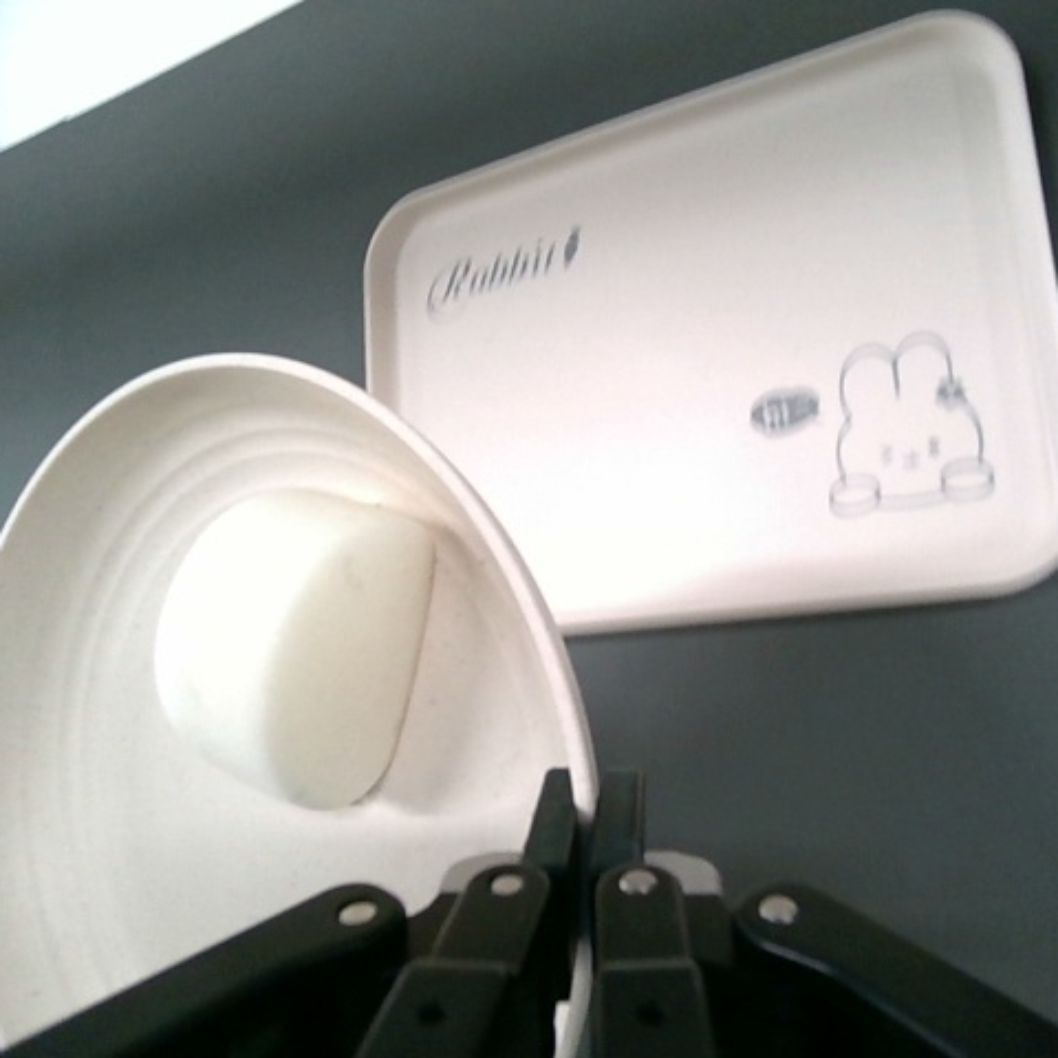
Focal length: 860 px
The small drawing @ <913, 430> sits 0.313 metres from the camera.
The width across the small drawing @ <913, 430> works out to 0.050 metres.
